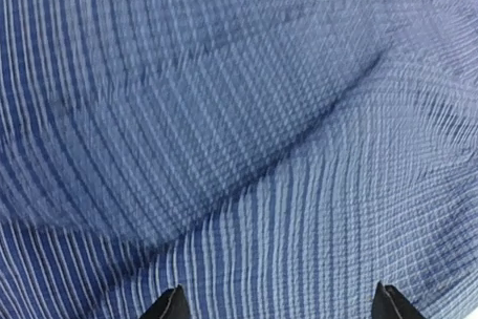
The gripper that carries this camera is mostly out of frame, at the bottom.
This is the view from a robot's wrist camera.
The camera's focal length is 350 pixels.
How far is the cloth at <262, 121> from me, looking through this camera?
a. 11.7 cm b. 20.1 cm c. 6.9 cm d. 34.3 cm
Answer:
b
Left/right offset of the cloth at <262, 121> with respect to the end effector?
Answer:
1.0 cm left
